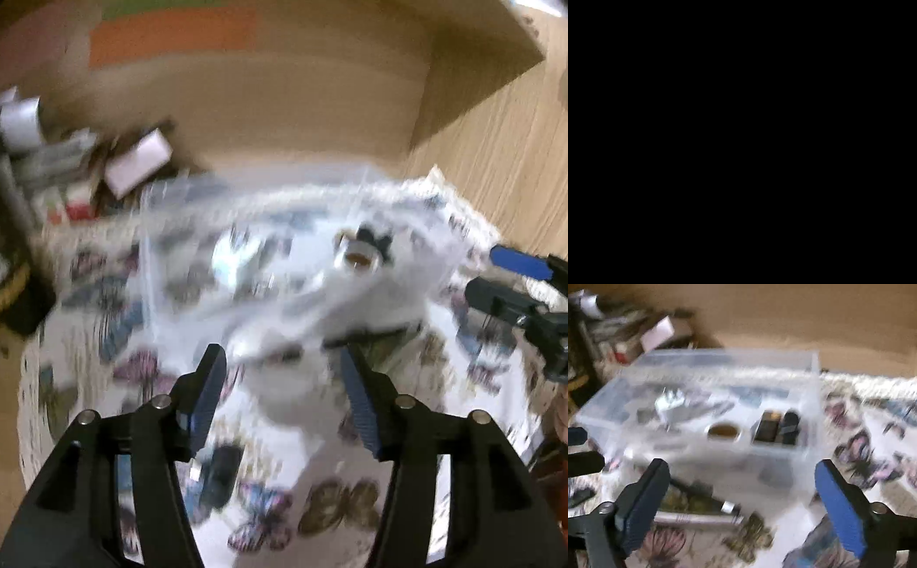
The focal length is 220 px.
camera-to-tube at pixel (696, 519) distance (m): 0.184
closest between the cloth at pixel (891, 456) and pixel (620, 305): cloth at pixel (891, 456)
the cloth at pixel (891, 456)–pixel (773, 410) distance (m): 0.158
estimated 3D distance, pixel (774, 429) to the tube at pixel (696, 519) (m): 0.129
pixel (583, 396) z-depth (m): 0.338
